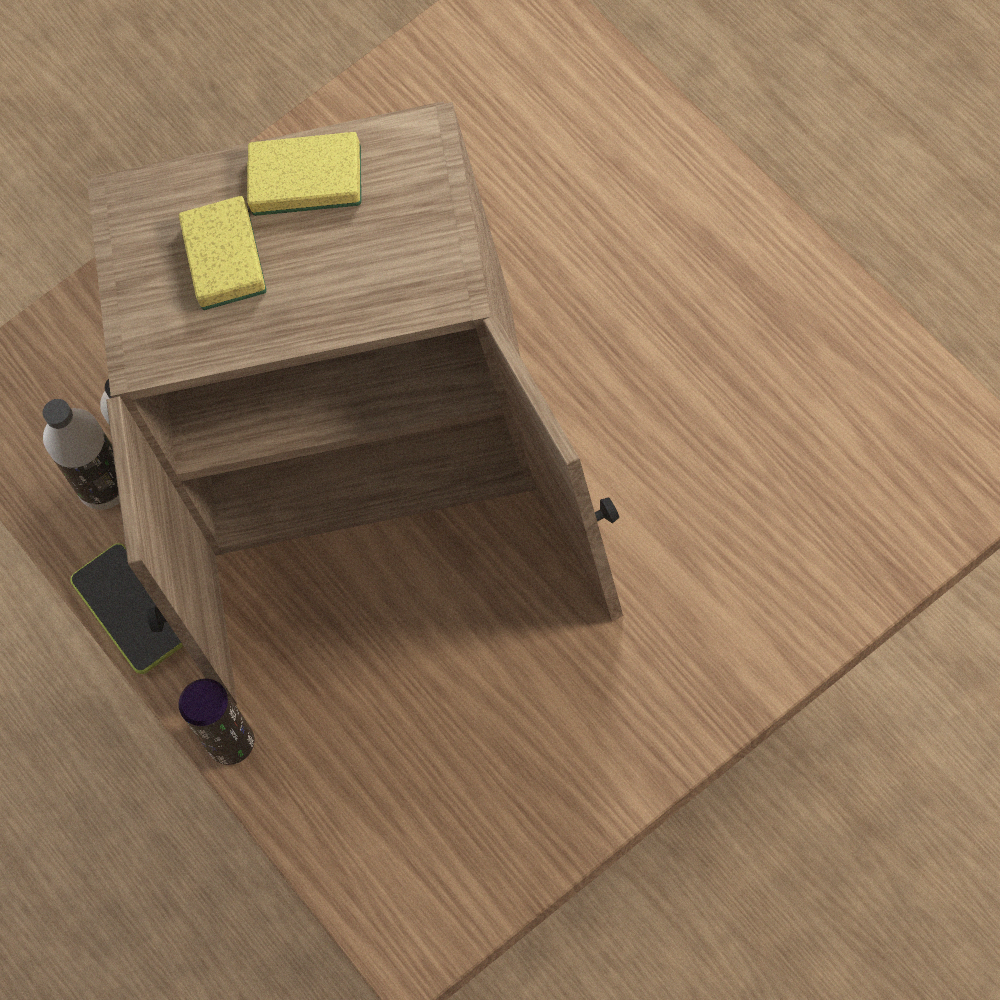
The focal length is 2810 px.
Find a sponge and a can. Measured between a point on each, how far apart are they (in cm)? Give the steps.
Sponge: pixel (222, 253), depth ~ 280.2 cm
Can: pixel (216, 721), depth ~ 293.1 cm
Offset in the image plane ~ 47.8 cm
Depth offset = 293.1 - 280.2 = 12.9 cm
Distance = sqrt(offset in the image plane**2 + depth offset**2) = sqrt(47.8**2 + 12.9**2) = 49.5 cm
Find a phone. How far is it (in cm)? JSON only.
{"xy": [124, 609], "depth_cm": 313.3}
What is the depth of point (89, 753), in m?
4.095
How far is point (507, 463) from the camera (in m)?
3.129
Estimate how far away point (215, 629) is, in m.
3.038
